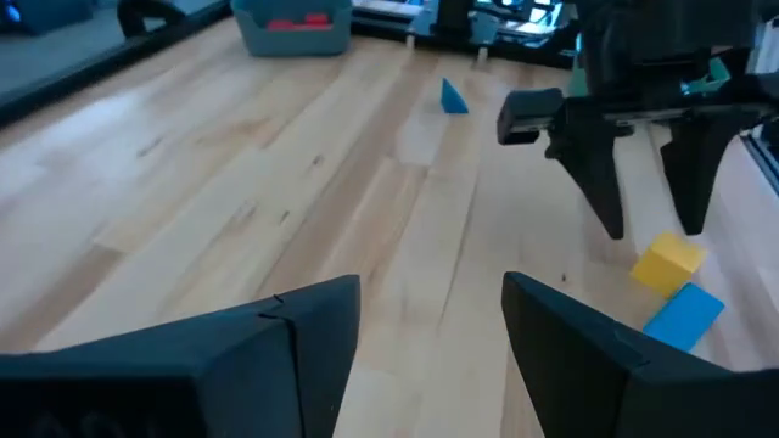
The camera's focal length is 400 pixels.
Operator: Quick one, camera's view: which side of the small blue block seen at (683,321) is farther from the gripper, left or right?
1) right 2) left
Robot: 1) right
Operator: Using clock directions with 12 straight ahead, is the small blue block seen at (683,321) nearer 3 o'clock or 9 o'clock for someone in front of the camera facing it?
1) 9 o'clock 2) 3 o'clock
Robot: 1) 9 o'clock
